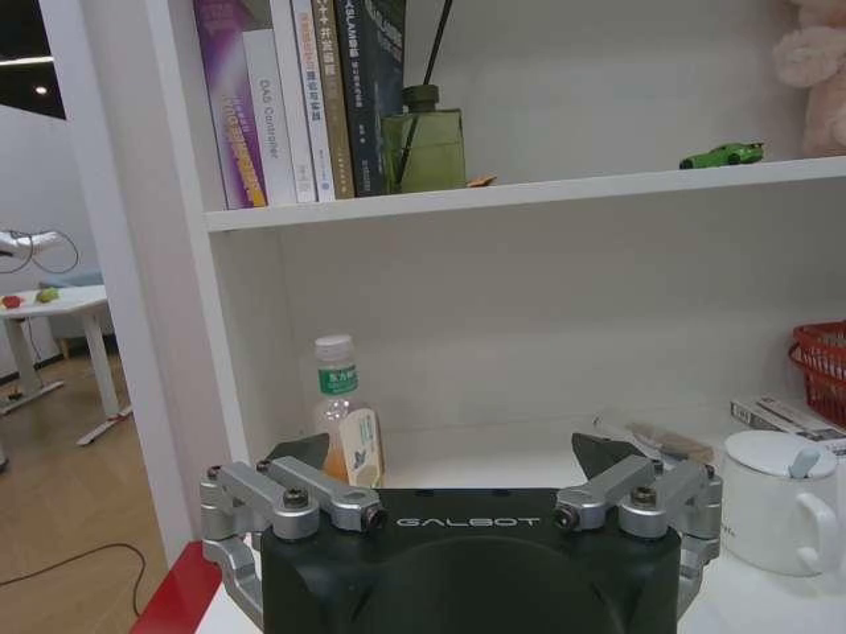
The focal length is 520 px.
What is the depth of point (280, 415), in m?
0.665
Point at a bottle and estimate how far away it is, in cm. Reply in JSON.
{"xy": [346, 424], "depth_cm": 54.6}
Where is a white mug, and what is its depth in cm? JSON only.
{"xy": [780, 498], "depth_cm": 42.8}
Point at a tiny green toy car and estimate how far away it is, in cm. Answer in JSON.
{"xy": [721, 156], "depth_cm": 55.2}
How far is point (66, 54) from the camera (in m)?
0.672
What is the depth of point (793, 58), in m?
0.586
